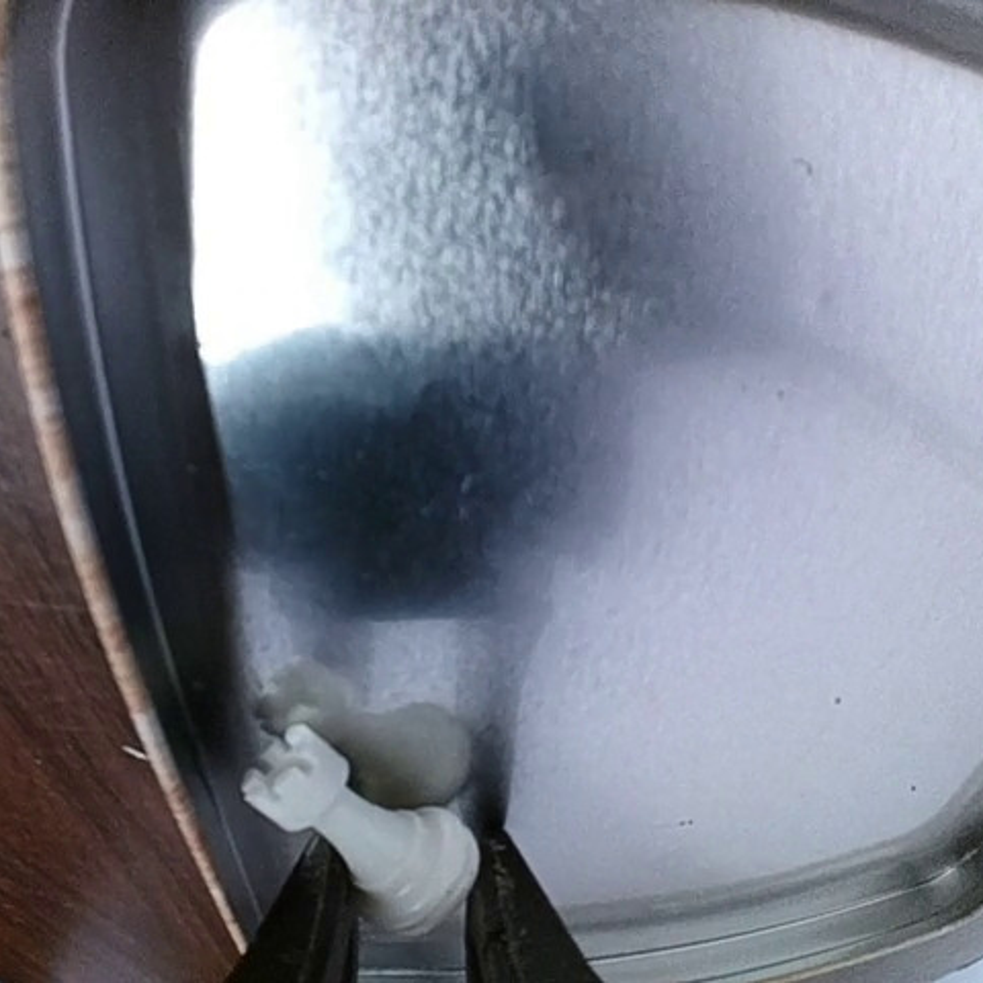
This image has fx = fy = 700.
**Question:** you're the gripper. is the white rook at x=371, y=830 less than 43 mm from your fingertips? Format: JSON
**Answer:** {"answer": true}

